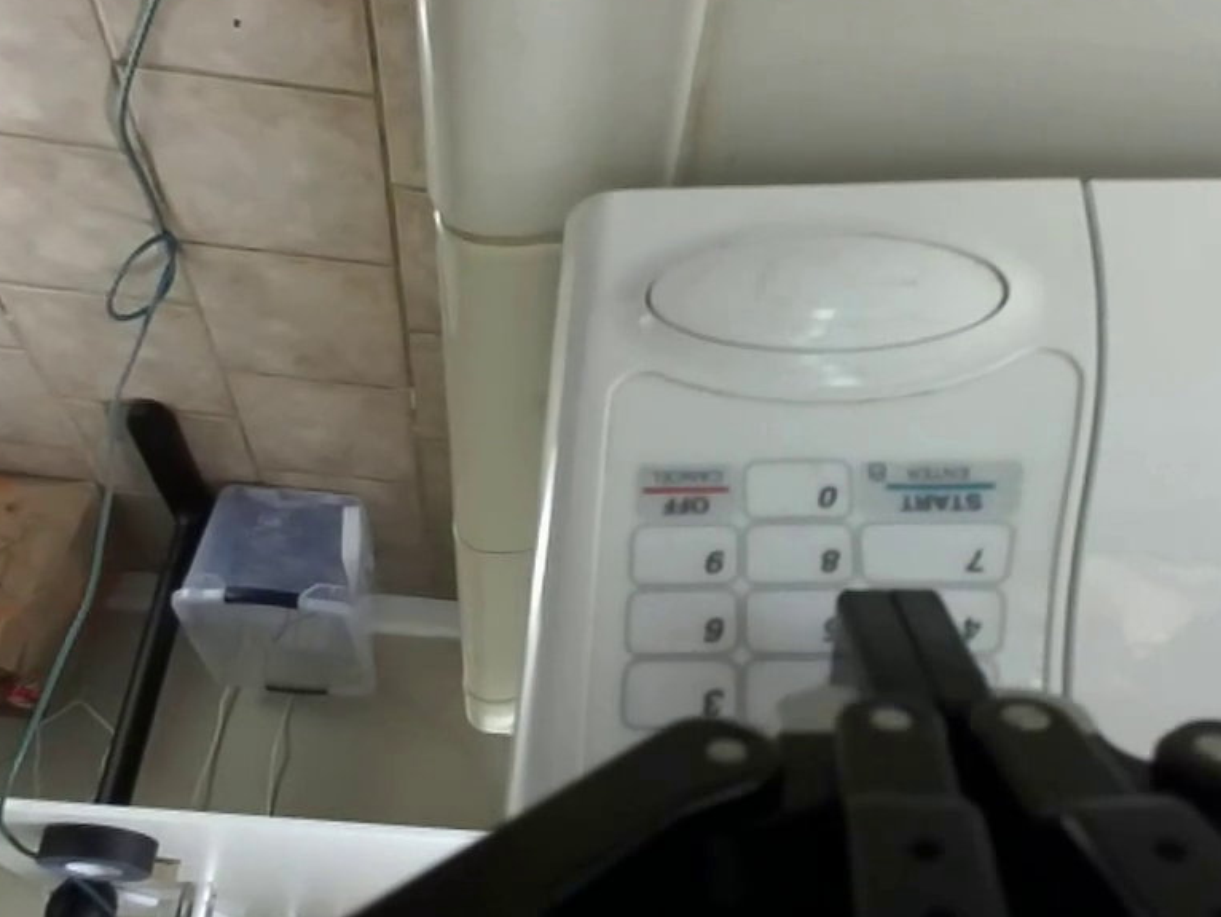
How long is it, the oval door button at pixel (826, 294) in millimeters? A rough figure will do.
64 mm
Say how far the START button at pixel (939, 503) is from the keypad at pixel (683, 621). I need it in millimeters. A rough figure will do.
46 mm
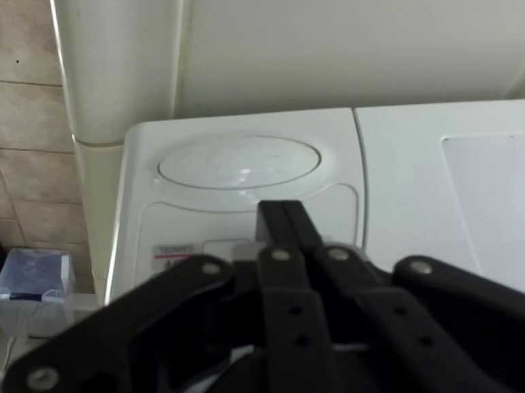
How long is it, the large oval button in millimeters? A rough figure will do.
65 mm
